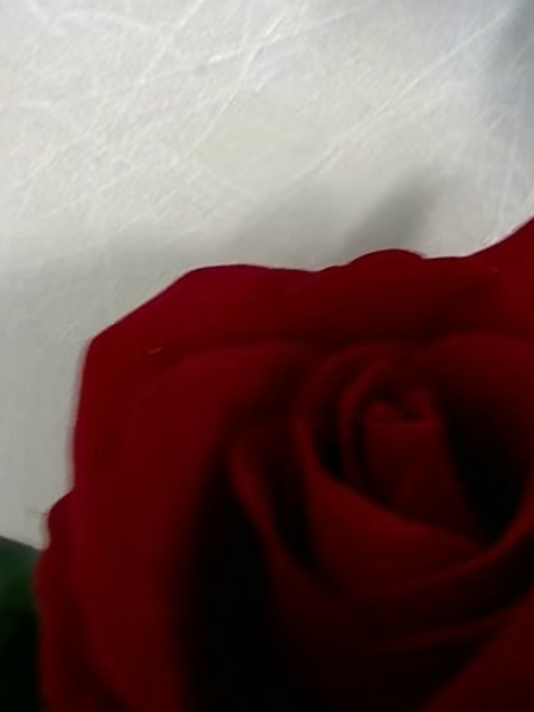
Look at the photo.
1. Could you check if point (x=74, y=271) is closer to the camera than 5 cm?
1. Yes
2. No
2.
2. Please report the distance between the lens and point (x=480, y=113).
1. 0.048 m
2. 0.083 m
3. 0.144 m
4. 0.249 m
2.
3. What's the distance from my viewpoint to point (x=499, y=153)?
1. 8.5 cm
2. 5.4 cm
1.
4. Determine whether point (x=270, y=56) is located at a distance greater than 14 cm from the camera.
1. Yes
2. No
2.
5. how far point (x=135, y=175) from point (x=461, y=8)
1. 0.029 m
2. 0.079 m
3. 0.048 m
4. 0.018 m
3.
